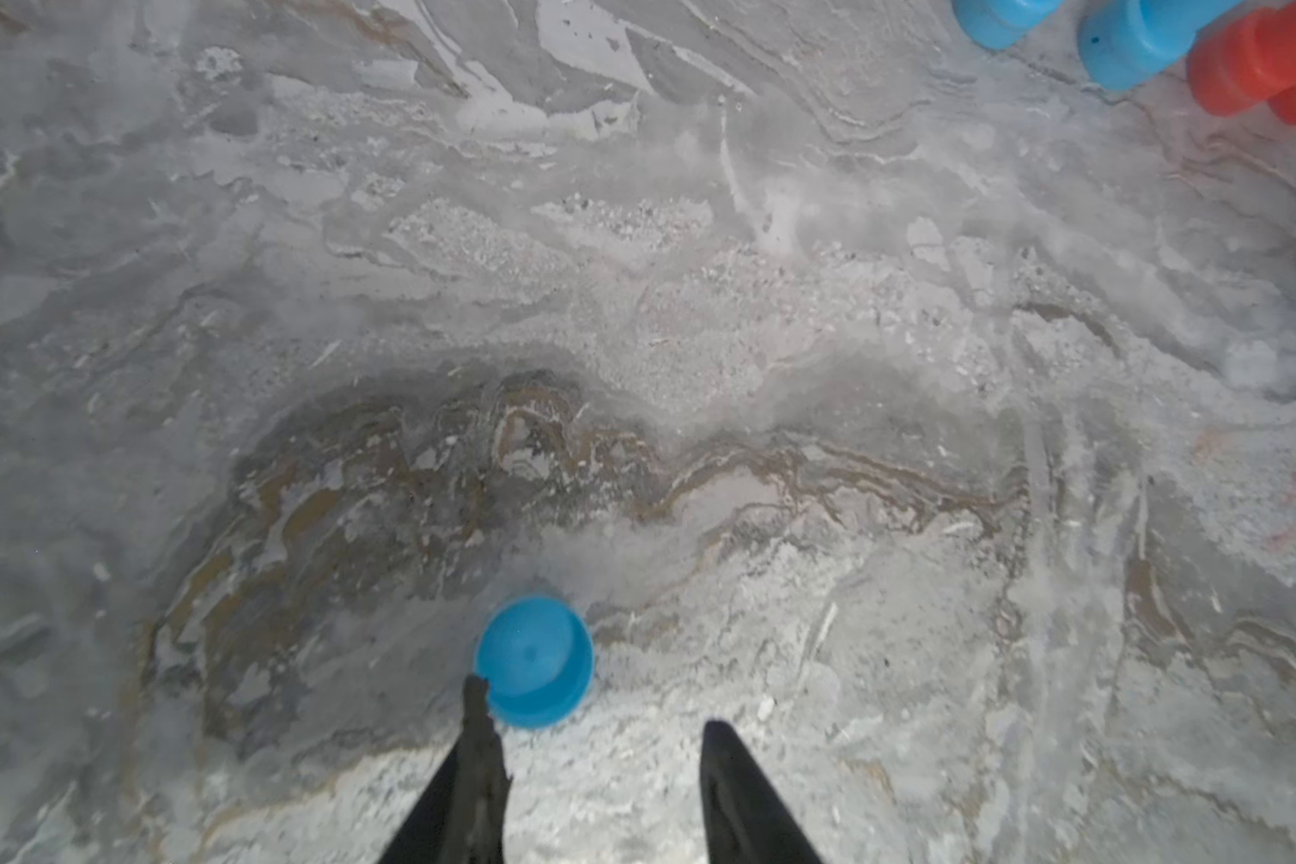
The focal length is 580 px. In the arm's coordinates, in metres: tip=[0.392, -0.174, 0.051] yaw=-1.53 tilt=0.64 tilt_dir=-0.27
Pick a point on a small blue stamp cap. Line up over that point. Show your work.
Small blue stamp cap: at (535, 661)
Where the gripper would land: (569, 695)
Error right in the image ≈ -0.007 m
Error up in the image ≈ 0.006 m
Image right, in the arm's axes = (cos(yaw), sin(yaw)) = (cos(-1.53), sin(-1.53)) = (0.041, -0.999)
Image up, in the arm's axes = (-sin(yaw), cos(yaw)) = (0.999, 0.041)
Move = error right · image right + error up · image up = -0.007 · (0.041, -0.999) + 0.006 · (0.999, 0.041) = (0.006, 0.007) m
New position = tip + move = (0.392, -0.174) + (0.006, 0.007) = (0.398, -0.167) m
Distance to move = √(0.006² + 0.007²) = 0.009 m
Lined up before moving (within 0.02 m)? 0.009 < 0.02, so yes
